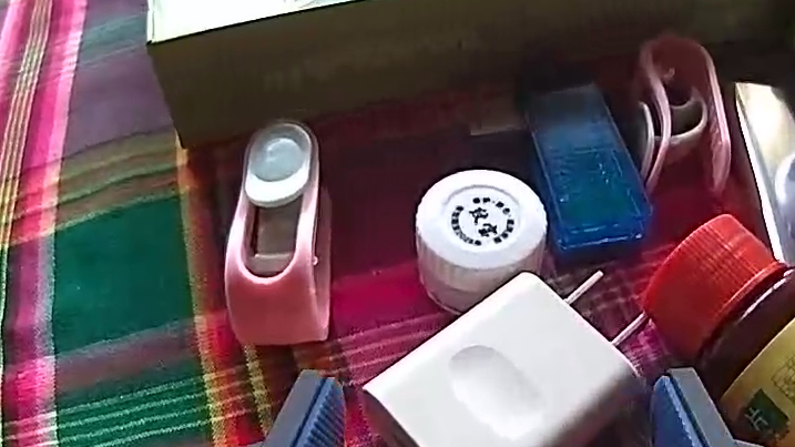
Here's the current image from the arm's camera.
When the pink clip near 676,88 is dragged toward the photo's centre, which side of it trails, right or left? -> right
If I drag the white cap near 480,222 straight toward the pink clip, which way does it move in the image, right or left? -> right
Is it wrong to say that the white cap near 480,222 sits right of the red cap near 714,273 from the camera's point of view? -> yes
